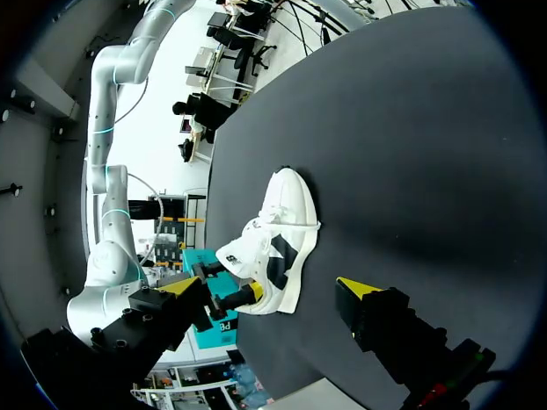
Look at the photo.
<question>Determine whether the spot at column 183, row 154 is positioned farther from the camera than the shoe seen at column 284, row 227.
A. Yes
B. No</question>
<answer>A</answer>
